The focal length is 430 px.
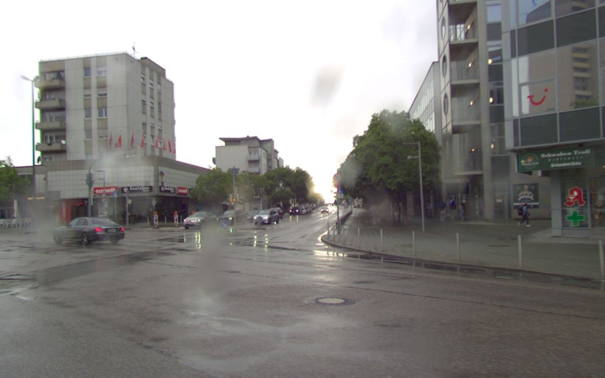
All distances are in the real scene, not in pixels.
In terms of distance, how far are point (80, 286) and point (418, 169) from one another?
41.8 m

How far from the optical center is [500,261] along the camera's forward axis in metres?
14.9

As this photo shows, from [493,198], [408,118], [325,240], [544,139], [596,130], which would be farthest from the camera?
[408,118]

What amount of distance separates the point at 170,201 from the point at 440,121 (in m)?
36.7

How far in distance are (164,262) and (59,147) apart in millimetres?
55483

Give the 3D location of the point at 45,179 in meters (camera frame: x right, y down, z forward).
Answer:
(-32.16, -1.20, 53.09)

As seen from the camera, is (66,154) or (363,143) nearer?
(363,143)

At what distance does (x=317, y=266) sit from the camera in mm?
13622

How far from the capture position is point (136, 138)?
63086mm

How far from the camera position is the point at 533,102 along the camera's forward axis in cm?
2086

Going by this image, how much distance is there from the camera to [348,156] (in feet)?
140

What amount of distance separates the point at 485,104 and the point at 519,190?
302 inches

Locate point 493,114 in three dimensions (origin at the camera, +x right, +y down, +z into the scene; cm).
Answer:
(1642, -621, 3797)

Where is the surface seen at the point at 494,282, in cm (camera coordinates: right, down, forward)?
(447, 214, 1015)

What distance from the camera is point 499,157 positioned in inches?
1484

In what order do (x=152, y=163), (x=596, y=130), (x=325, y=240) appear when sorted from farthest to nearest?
(x=152, y=163) → (x=325, y=240) → (x=596, y=130)

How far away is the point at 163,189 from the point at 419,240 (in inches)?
1447

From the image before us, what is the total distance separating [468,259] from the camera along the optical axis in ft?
50.7

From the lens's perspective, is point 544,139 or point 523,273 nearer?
point 523,273

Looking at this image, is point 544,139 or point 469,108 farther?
point 469,108

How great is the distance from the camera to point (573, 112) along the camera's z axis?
783 inches

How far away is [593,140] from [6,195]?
196 ft

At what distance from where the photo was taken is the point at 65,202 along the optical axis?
53670mm
